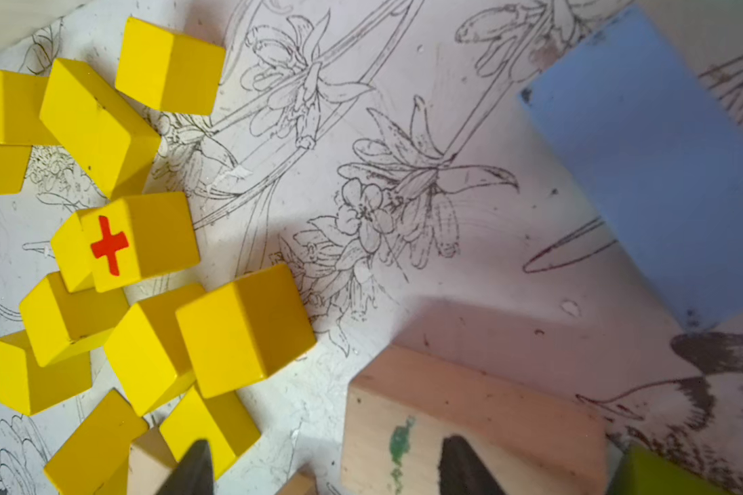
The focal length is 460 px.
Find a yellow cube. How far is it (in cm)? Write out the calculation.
Pixel: (244, 328)
Endpoints: (187, 351), (304, 309)
Span in the image = sqrt((304 - 187)^2 + (351 - 309)^2) = 124 px
True span ≈ 4.0 cm
Depth = focal length * true span / span in the image = 460 * 4.0 / 124 = 14.8 cm
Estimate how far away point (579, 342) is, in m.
0.119
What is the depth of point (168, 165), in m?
0.193
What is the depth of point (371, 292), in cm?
14.9
